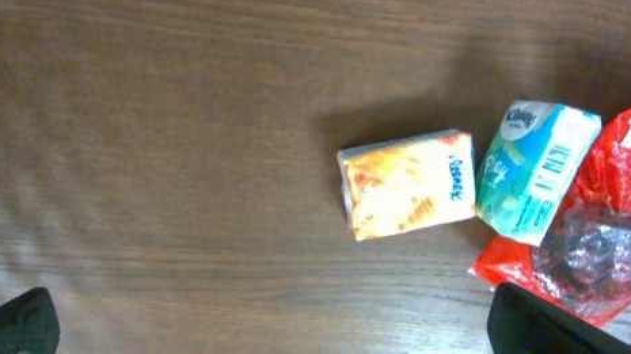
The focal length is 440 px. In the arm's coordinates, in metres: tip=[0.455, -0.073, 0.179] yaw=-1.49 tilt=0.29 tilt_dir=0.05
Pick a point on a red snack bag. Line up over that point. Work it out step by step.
Red snack bag: pixel (630, 227)
Where the gripper would land: (272, 157)
Error right in the image ≈ 0.207 m
Error up in the image ≈ -0.032 m
Image right, in the arm's axes = (cos(yaw), sin(yaw)) = (cos(-1.49), sin(-1.49)) = (0.081, -0.997)
Image up, in the arm's axes = (-sin(yaw), cos(yaw)) = (0.997, 0.081)
Move = error right · image right + error up · image up = 0.207 · (0.081, -0.997) + (-0.032) · (0.997, 0.081) = (-0.015, -0.209) m
New position = tip + move = (0.455, -0.073) + (-0.015, -0.209) = (0.440, -0.282) m
Distance to move = √((-0.015)² + (-0.209)²) = 0.210 m
Lined up before moving (within 0.02 m)? 0.210 ≥ 0.02, so no
